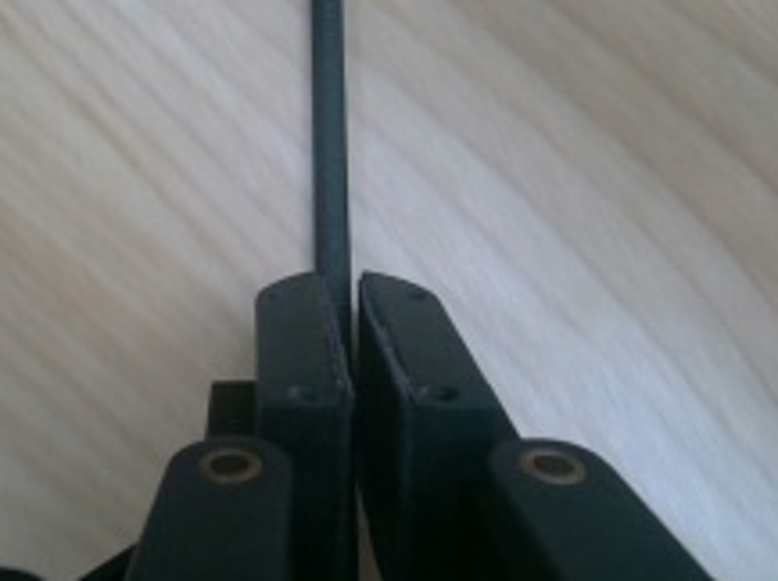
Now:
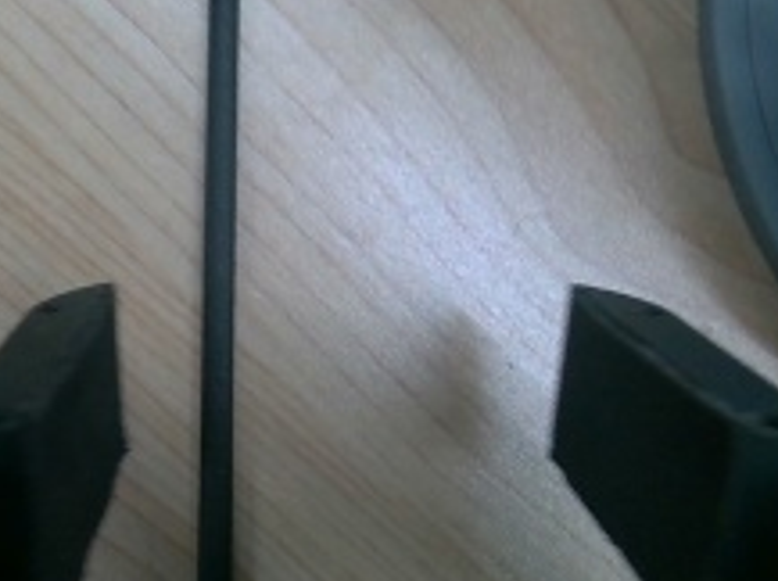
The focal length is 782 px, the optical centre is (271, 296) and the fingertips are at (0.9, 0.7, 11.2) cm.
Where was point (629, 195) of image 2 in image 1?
out of view
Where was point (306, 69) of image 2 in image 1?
[550, 258]
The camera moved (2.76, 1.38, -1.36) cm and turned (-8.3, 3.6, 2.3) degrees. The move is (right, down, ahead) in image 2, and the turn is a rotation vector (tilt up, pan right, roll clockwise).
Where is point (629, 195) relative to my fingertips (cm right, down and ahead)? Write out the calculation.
Match in image 1: out of view, so can't triangulate
Depth ~ 12.7 cm
Right of the camera = (x - centre x) * depth / focal length = (629 - 271) * 12.7 / 782 = 5.8 cm
Down from the camera = (y - centre y) * depth / focal length = (195 - 296) * 12.7 / 782 = -1.6 cm
Offset = (right, down, depth) - fingertips = (5.8, -1.6, 12.7) - (0.9, 0.7, 11.2) = (4.9, -2.3, 1.5) cm
Between the fingers? no
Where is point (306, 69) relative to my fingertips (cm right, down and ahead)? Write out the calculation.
Match in image 1: (550, 258)
Lens distortion: small
Corrected for the turn = (550, 258) rotated by (8.3, -3.6, -2.3) degrees = (496, 134)
Disparity in x = 496 - 306 = 190 px
Pixels from centre = 496 - 271 = 225 px
Depth = (focal length * move right - pixels from centre * move ahead) / disparity = (782 * 2.76 - 225 * (-1.36)) / 190 = (2158.32 - (-306)) / 190 = 2464.32 / 190 = 13.0 cm
Right of the camera = (x - centre x) * depth / focal length = (306 - 271) * 13.0 / 782 = 0.6 cm
Down from the camera = (y - centre y) * depth / focal length = (69 - 296) * 13.0 / 782 = -3.8 cm
Offset = (right, down, depth) - fingertips = (0.6, -3.8, 13.0) - (0.9, 0.7, 11.2) = (-0.3, -4.5, 1.8) cm
Between the fingers? no
